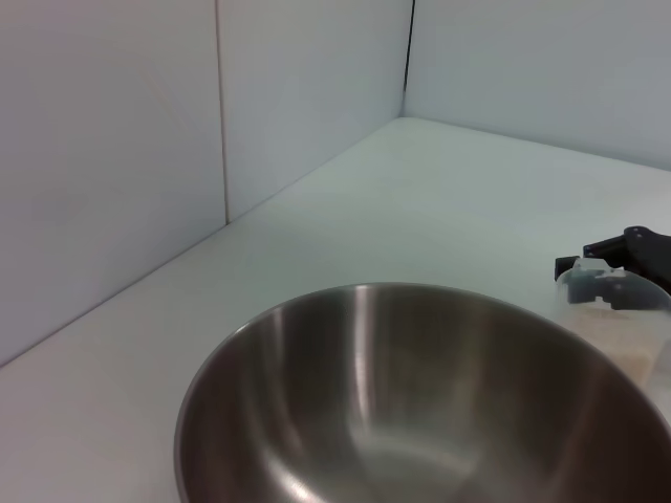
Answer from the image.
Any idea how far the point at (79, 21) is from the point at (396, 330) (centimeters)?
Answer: My estimate is 27 cm.
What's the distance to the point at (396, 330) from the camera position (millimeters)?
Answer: 386 mm, roughly.
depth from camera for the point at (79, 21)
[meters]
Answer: Roughly 0.40 m from the viewpoint.
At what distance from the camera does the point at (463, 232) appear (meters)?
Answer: Its depth is about 0.62 m.
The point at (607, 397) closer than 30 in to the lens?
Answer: Yes.
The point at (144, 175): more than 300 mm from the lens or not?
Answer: Yes.
